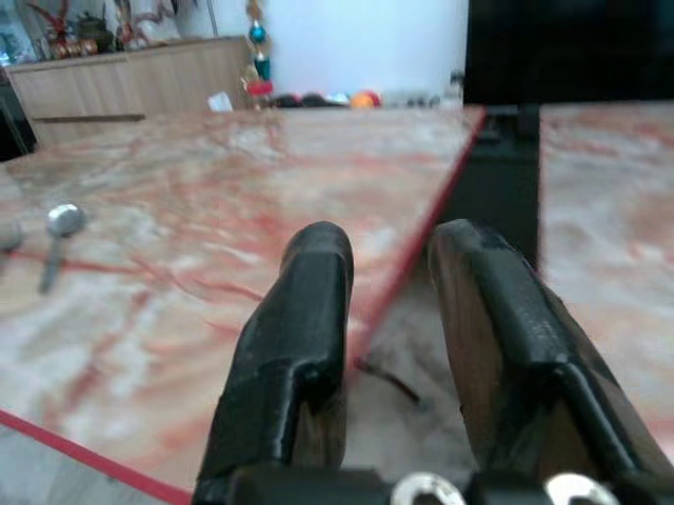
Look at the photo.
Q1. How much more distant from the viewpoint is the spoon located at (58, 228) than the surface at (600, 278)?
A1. 0.161 meters.

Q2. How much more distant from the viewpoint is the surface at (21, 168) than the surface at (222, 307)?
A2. 0.470 meters.

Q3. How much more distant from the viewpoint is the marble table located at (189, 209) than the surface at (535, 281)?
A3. 0.436 meters.

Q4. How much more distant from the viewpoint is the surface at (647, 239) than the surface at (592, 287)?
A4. 0.051 meters.

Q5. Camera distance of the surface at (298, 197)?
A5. 0.513 meters.

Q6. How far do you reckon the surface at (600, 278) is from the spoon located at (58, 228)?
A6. 0.536 meters.

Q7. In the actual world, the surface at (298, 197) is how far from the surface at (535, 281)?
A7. 0.453 meters.

